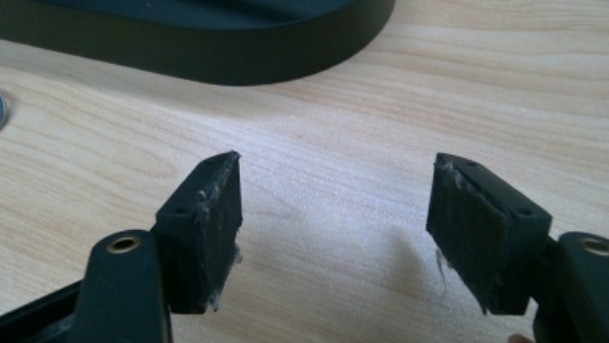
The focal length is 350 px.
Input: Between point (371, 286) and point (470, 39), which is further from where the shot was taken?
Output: That's point (470, 39).
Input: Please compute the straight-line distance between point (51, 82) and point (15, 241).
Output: Around 7.4 cm.
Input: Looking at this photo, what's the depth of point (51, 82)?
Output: It's about 15.3 cm away.
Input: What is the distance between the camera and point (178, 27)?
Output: It's 12.6 cm away.
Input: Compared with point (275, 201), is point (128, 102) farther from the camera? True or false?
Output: true
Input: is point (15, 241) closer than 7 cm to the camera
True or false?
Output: false
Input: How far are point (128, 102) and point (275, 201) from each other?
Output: About 7.9 cm.
